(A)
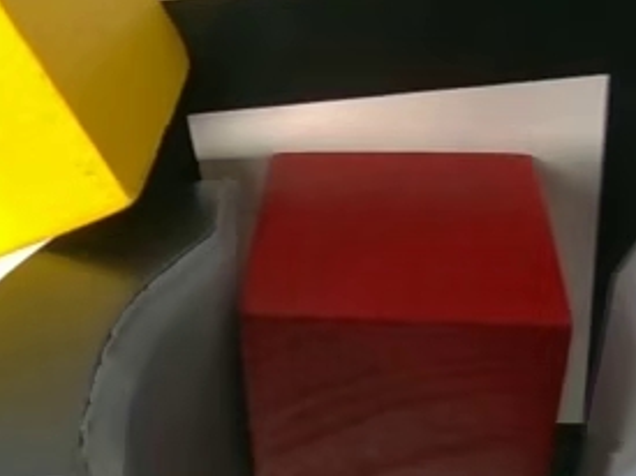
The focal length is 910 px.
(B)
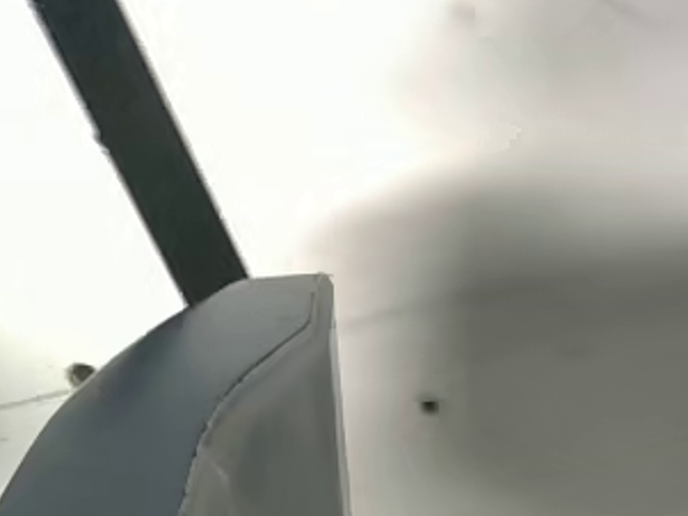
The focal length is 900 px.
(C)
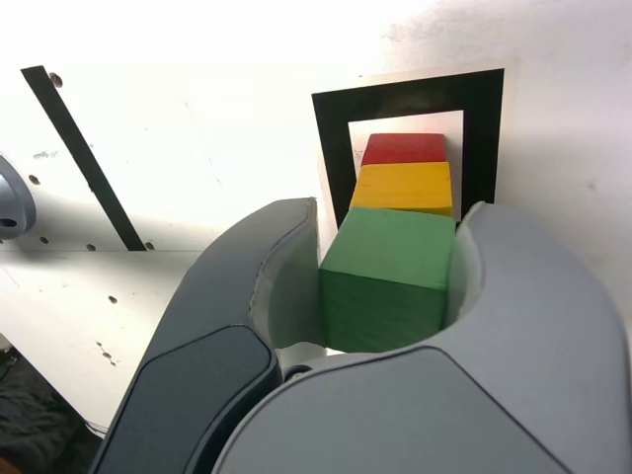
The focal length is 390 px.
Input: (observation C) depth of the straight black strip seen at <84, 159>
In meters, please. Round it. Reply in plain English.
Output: From where the picture was taken, the straight black strip seen at <84, 159> is about 0.28 m away.
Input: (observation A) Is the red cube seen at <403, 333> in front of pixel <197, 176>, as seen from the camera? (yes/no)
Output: Yes
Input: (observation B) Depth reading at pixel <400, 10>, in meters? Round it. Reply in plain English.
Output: Pixel <400, 10> is at a depth of 0.19 m.
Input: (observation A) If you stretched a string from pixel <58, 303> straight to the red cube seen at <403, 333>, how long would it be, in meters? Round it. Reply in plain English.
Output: The distance from pixel <58, 303> to the red cube seen at <403, 333> is 0.04 m.
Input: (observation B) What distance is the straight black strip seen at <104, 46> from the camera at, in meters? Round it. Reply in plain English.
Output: The distance between the lens and the straight black strip seen at <104, 46> is 0.20 m.
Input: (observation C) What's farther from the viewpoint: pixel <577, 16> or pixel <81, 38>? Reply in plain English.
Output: Between pixel <577, 16> and pixel <81, 38>, the more distant from the lens is pixel <81, 38>.
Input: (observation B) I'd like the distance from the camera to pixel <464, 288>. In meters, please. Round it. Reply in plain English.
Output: The scene depth at pixel <464, 288> is 0.22 m.
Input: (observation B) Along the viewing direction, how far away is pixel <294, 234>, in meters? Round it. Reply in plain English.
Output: From where the picture was taken, pixel <294, 234> is about 0.22 m away.
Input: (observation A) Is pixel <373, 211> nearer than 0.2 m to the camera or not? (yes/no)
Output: Yes
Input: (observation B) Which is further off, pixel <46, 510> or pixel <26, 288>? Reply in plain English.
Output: When pixel <46, 510> and pixel <26, 288> are compared by camera distance, the farther is pixel <26, 288>.
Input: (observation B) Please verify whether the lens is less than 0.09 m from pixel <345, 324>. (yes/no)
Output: No
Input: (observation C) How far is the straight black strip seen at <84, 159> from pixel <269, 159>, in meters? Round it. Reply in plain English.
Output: The segment joining the straight black strip seen at <84, 159> and pixel <269, 159> has a length of 0.15 m.
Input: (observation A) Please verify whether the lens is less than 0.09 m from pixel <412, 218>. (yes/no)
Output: No
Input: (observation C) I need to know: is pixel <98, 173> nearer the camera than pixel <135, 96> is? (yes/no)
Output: No
